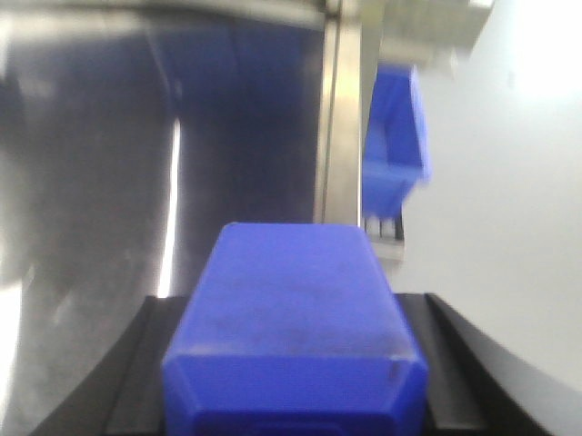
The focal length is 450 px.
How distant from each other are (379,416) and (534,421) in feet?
0.068

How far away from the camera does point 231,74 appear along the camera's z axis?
1.529 feet

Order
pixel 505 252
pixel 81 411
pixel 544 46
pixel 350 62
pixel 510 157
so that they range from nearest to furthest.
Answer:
pixel 81 411
pixel 350 62
pixel 505 252
pixel 510 157
pixel 544 46

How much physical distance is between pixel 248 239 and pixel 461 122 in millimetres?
1617

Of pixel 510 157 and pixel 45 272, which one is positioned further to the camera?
pixel 510 157

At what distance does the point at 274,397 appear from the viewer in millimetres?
66

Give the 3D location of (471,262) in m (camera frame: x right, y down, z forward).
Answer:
(0.501, 0.166, 1.261)

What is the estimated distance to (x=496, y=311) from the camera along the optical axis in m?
1.182

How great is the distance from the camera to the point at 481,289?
1.214 meters

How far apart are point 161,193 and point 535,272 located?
118.1cm

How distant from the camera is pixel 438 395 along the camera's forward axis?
0.077m

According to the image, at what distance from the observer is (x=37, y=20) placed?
52.8 centimetres

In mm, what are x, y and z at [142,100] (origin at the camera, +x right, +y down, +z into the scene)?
(-144, -99, 437)

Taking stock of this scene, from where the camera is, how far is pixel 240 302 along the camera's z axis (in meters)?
0.086

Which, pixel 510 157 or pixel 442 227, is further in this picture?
pixel 510 157

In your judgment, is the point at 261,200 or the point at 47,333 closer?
the point at 47,333

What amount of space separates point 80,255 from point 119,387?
0.276 meters

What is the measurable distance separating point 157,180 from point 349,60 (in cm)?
24.4

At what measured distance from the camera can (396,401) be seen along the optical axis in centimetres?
6.4

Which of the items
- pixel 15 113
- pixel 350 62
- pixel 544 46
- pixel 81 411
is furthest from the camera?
pixel 544 46

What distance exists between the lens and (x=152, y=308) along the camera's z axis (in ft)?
0.330

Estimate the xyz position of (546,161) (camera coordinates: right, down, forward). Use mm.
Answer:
(816, -132, 1454)
